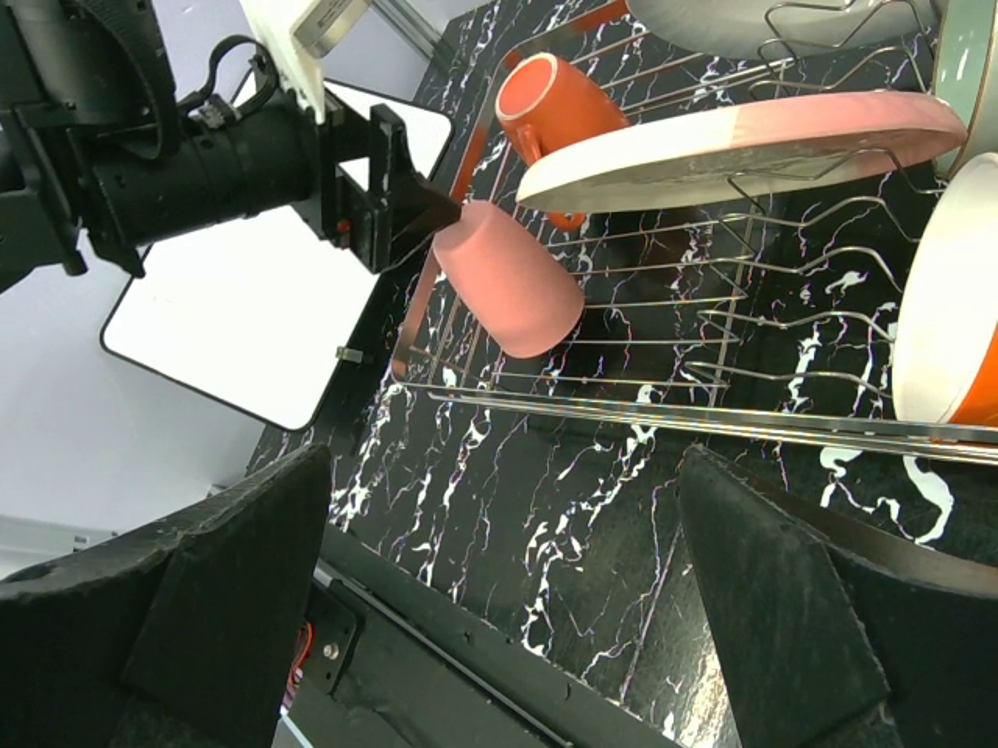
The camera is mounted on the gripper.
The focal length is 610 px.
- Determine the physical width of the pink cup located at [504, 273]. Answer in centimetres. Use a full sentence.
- The width of the pink cup located at [504, 273] is 6.7 centimetres.
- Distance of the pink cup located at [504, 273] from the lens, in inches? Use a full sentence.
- From the viewpoint of this photo, the pink cup located at [504, 273] is 16.4 inches away.
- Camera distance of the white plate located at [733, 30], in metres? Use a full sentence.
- Seen from the camera, the white plate located at [733, 30] lies at a depth of 0.382 metres.
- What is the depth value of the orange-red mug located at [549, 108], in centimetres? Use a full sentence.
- The orange-red mug located at [549, 108] has a depth from the camera of 42.6 centimetres.
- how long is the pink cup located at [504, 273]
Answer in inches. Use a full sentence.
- Lengthwise, the pink cup located at [504, 273] comes in at around 4.5 inches.
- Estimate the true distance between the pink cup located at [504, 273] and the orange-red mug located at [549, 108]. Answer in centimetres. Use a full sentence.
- distance from the pink cup located at [504, 273] to the orange-red mug located at [549, 108] is roughly 12.3 centimetres
